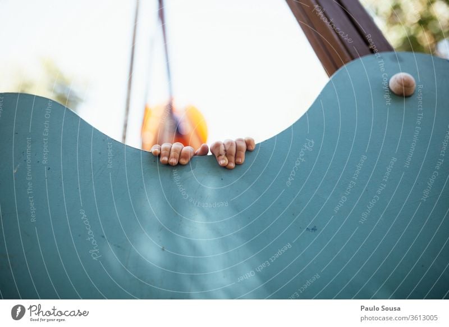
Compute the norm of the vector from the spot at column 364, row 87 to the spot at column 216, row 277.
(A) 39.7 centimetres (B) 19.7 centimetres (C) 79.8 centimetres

A

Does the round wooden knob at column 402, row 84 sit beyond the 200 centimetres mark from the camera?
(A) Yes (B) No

B

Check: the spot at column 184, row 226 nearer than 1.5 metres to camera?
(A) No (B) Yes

B

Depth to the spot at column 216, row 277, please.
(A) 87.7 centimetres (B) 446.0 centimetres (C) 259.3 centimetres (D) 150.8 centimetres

A

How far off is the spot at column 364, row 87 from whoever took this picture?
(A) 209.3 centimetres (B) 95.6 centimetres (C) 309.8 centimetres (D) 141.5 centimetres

B

